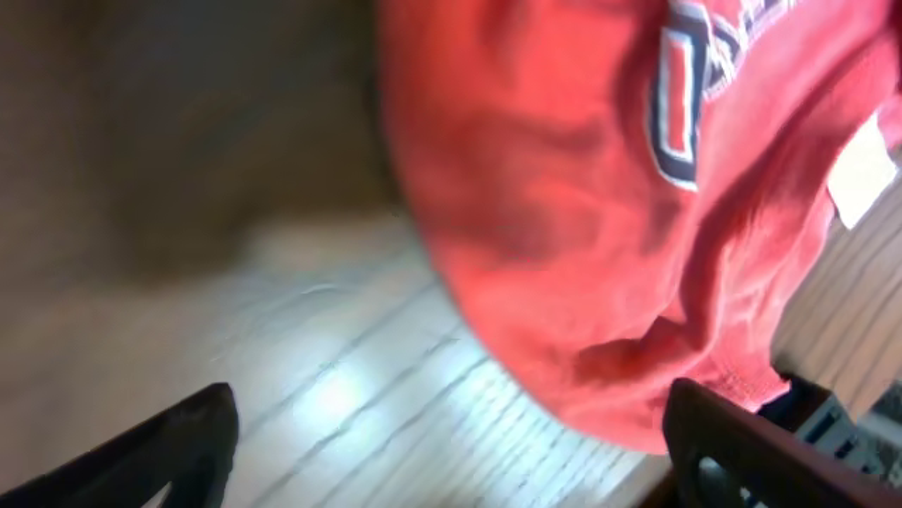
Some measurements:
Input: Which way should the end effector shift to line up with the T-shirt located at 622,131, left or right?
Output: Easy: right.
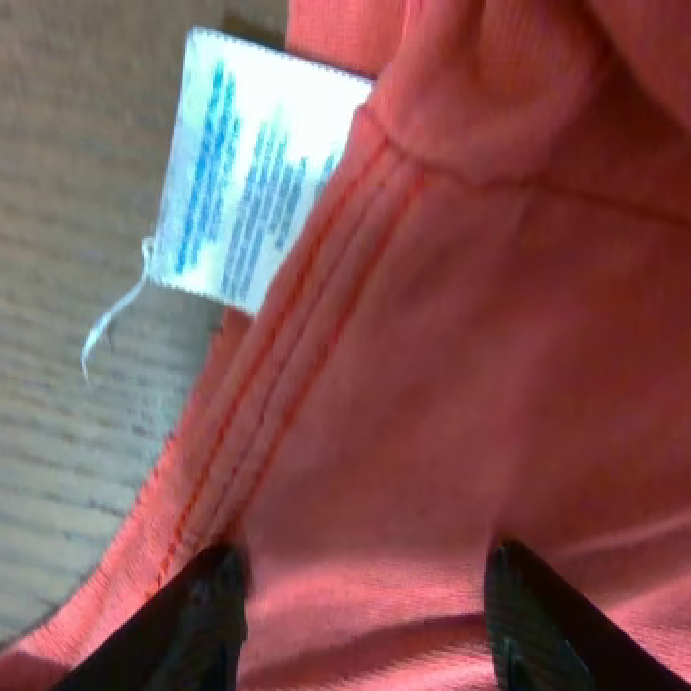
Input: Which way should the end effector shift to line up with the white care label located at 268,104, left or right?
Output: Easy: left.
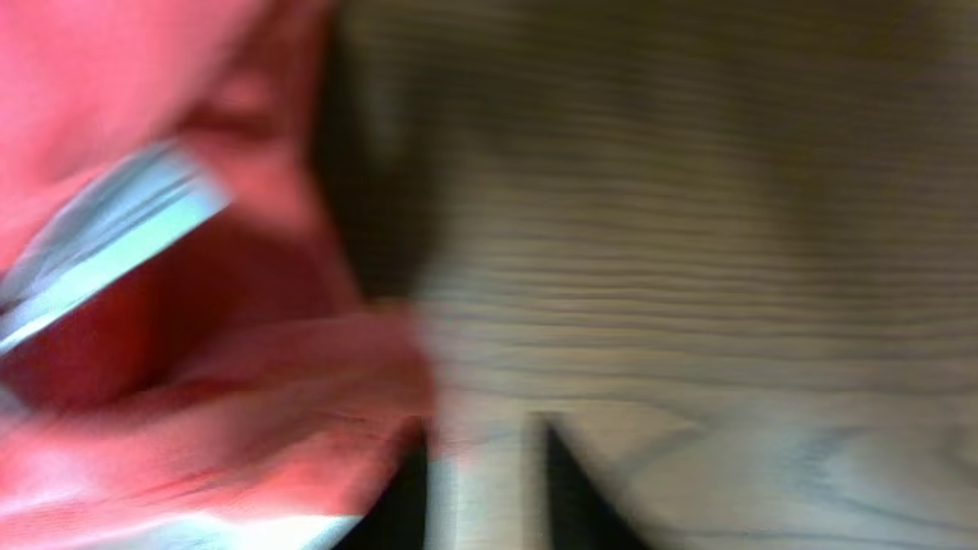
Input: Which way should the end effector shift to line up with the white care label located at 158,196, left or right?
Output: Easy: left.
